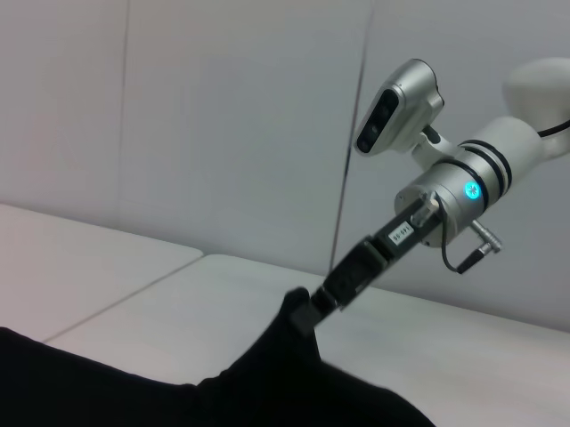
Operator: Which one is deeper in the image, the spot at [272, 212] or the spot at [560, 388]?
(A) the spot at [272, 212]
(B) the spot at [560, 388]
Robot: A
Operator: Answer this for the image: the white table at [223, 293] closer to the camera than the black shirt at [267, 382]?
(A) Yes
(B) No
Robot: B
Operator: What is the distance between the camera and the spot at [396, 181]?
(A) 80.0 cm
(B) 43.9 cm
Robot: A
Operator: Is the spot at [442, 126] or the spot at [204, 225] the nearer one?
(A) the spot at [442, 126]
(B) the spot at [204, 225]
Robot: A
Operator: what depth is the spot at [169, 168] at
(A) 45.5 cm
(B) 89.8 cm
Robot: B
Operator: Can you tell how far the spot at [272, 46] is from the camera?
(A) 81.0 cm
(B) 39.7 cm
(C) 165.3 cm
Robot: A
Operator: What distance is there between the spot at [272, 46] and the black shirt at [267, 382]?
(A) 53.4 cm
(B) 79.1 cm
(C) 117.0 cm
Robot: A
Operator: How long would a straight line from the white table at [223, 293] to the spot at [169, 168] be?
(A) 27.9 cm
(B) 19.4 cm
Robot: A
